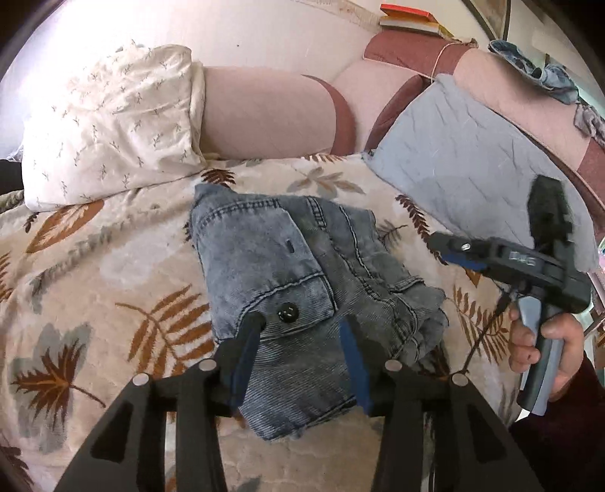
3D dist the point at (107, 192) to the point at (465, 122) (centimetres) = 74.8
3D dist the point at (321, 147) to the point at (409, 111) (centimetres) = 27.2
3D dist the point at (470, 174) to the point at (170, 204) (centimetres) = 59.6
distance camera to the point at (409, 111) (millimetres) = 478
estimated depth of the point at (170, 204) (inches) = 11.5
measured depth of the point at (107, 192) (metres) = 0.270
